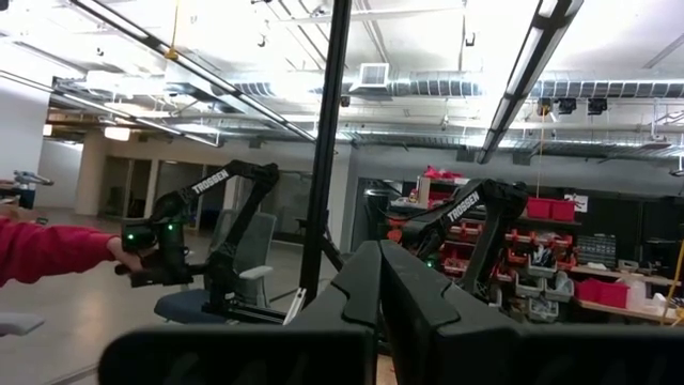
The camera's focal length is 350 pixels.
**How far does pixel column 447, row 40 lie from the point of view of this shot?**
336 cm

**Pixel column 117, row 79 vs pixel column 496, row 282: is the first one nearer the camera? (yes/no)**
No

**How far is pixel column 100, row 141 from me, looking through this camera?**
565 cm

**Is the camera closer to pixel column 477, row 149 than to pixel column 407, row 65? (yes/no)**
No

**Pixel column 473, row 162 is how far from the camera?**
523 cm

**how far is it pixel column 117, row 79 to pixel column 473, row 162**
534 cm

